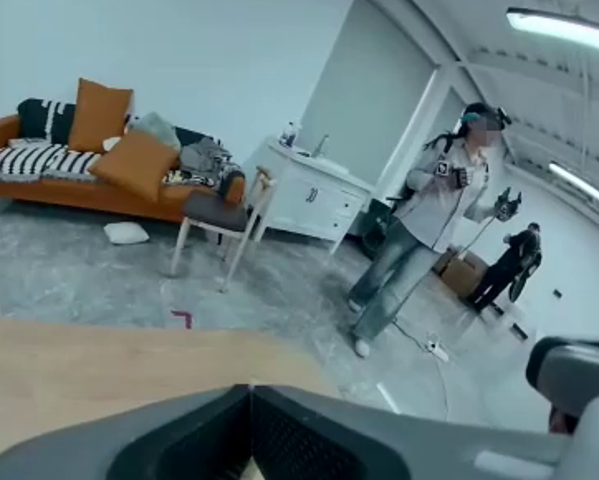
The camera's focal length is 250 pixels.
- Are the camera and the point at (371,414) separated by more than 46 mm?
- yes
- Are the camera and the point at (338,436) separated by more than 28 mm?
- yes
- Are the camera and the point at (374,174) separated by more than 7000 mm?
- no
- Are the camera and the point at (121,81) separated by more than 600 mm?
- yes
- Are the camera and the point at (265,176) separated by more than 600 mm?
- yes
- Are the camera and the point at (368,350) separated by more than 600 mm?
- yes
